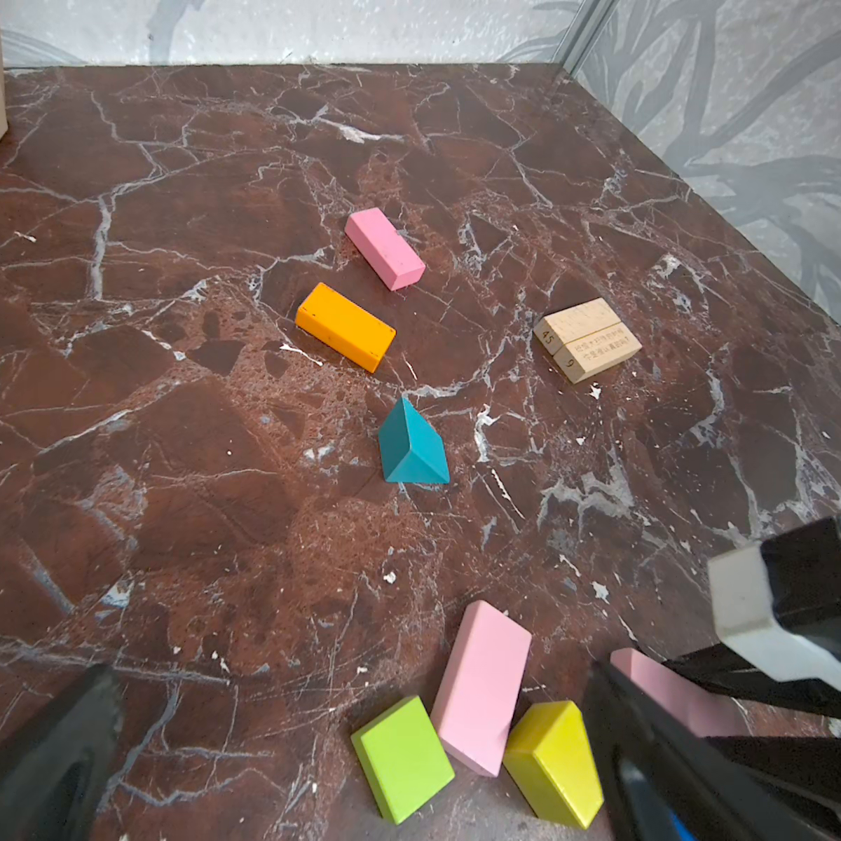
If someone viewed this photo upside down, would the yellow cube @ <551, 763> look lower than the top pink bar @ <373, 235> to them?
No
If a robot used the top pink bar's position as its estimate of where the yellow cube @ <551, 763> is, which way would that estimate be off in the image, right or left?
Left
To drag the yellow cube @ <551, 763> toward the centre of the photo, which way should it be pulled, left or right?
Left
Suppose the image is rotated 180 degrees. Which of the top pink bar or the yellow cube @ <551, 763> would end up nearer the top edge?
The yellow cube
If the top pink bar and the yellow cube @ <551, 763> swapped places, would the top pink bar end up farther from the camera than it is now?
No
